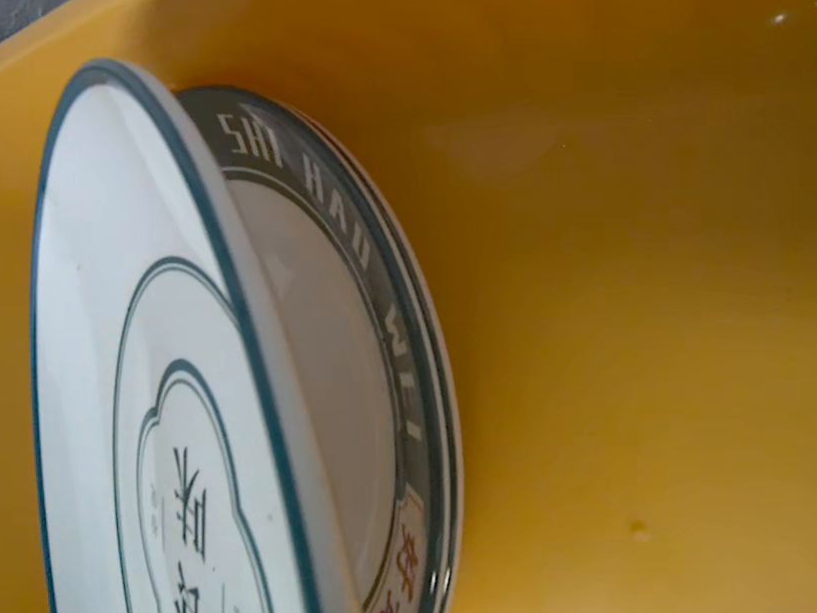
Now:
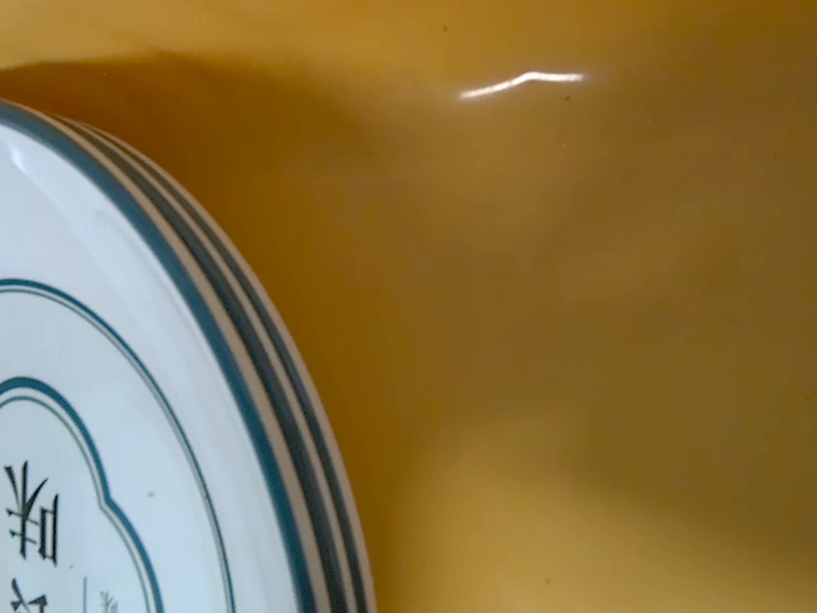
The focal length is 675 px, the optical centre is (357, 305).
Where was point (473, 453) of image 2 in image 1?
[544, 338]
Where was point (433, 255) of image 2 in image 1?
[520, 192]
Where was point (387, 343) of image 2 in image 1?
[485, 257]
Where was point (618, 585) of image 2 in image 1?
[645, 433]
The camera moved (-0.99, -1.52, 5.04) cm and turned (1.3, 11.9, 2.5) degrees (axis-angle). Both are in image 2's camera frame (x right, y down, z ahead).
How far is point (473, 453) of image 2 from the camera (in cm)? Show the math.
Match in image 1: (544, 338)
Lens distortion: small, but non-square pixels can throw off triangulation
Depth by eye ≈ 12.4 cm
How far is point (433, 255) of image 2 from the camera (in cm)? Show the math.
Match in image 1: (520, 192)
Lens distortion: small
Without the rotation = (520, 192) rotated by (-1.3, -11.9, -2.5) degrees = (372, 207)
Parallax in x = 372 - 433 = -61 px
Pixels from centre = 372 - 357 = 15 px
Depth = (focal length × move right - pixels from centre × move ahead) / parallax = (675 × (-0.99) - 15 × 5.04) / (-61) = (-668.25 - 75.6) / (-61) = -743.85 / (-61) = 12.2 cm
